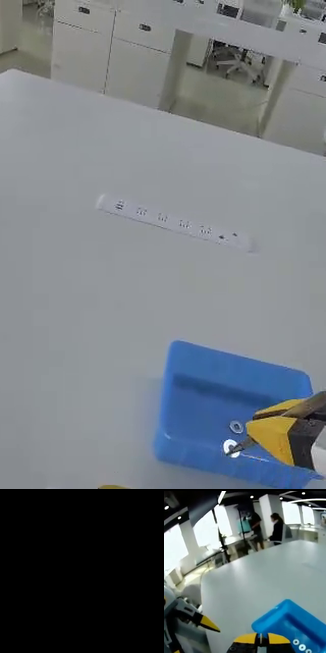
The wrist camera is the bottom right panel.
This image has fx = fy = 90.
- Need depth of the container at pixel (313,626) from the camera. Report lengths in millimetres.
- 150 millimetres
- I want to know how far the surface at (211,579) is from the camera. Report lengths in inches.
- 24 inches
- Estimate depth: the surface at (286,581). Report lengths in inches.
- 15 inches
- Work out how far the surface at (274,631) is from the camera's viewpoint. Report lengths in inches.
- 8 inches
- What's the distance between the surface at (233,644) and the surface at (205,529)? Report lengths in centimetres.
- 432 centimetres
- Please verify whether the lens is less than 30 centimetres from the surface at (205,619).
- yes
